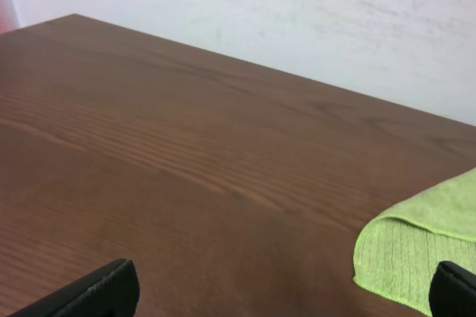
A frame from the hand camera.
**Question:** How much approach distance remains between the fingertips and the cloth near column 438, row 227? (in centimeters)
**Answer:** 21.2 cm.

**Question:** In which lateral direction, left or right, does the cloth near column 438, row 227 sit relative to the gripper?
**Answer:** Pretty sure it's right.

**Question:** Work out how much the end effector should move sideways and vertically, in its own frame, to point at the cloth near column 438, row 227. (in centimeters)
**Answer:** The gripper should go 17.2 cm right and 14.4 cm down.

